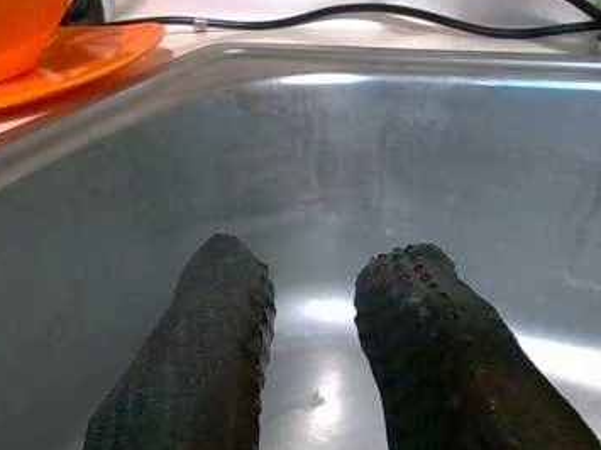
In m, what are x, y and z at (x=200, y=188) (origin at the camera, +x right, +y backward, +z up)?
(-0.058, -0.385, 0.021)

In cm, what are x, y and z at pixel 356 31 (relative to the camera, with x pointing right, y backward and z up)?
(3.8, -46.6, 13.4)

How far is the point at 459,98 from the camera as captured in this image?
0.372m

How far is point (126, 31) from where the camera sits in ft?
1.480

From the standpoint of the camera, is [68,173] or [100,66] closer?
[68,173]

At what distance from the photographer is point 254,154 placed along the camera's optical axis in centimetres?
39.7

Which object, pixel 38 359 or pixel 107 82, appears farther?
pixel 107 82

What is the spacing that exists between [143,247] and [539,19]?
277 mm

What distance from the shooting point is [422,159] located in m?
0.390

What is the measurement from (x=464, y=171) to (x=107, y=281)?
0.672 feet

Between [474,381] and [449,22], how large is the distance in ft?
1.319

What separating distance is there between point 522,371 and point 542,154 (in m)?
0.318

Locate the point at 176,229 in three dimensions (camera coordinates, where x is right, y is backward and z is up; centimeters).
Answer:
(-7.0, -37.9, -0.2)

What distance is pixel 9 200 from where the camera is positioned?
286mm

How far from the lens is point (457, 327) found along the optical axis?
0.076 metres

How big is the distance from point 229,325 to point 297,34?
0.418 m

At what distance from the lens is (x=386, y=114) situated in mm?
388

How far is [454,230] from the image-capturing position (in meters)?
0.399

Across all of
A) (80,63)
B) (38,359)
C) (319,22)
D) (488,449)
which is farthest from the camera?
(319,22)

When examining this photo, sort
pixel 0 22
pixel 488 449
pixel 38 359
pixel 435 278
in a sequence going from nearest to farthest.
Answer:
pixel 488 449, pixel 435 278, pixel 38 359, pixel 0 22

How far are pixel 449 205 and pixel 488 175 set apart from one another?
0.029 meters

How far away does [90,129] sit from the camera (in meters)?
0.334

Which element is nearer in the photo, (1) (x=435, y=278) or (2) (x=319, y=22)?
(1) (x=435, y=278)
